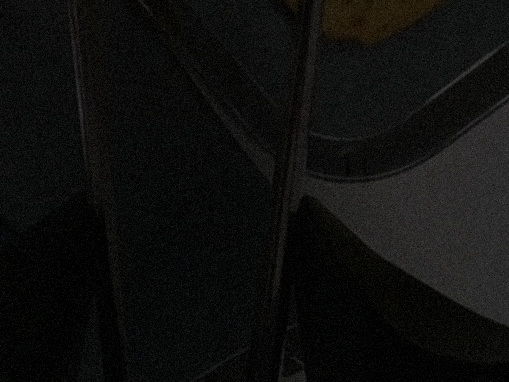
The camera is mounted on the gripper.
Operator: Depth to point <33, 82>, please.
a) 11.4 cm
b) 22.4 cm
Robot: b
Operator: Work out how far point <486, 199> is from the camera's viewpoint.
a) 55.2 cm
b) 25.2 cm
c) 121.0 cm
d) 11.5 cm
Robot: b
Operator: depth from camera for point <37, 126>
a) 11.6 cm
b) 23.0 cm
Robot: b
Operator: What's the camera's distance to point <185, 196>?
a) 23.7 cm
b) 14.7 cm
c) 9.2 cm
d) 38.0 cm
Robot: a
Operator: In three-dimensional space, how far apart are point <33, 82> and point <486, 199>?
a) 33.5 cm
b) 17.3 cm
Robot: b
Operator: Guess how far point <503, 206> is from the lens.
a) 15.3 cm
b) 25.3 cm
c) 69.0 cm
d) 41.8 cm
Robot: b
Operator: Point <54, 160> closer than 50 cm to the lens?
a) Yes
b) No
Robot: a
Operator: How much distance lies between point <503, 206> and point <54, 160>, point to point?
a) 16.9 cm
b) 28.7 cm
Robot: a
